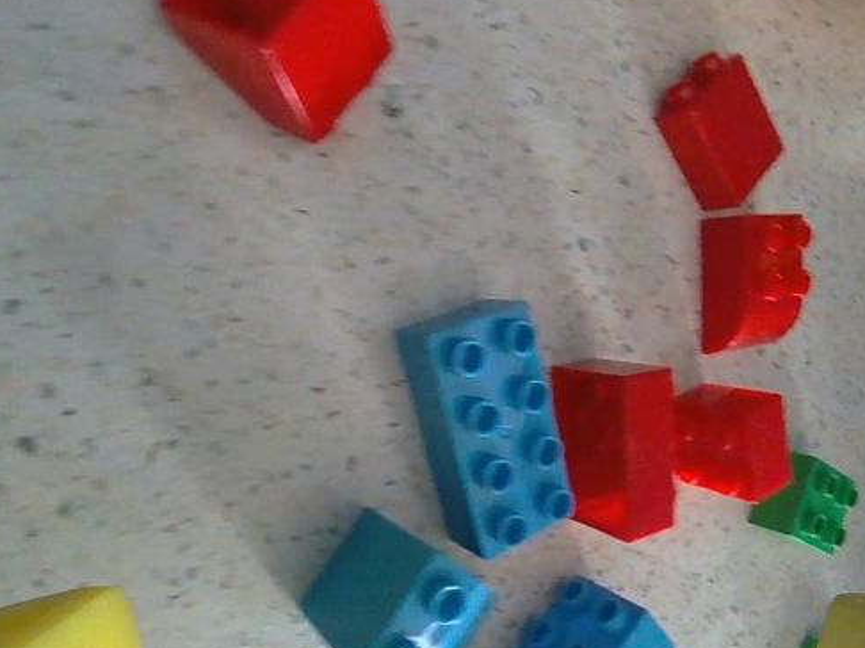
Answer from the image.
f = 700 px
[request] In standard image coordinates, is the x value of the red lego near column 282, row 18 less than half the image width?
[reply] yes
[request] Suppose the red lego near column 282, row 18 and the blue studded plastic brick near column 472, row 360 trade spots. Would the red lego near column 282, row 18 then be the one farther right in the image?
[reply] yes
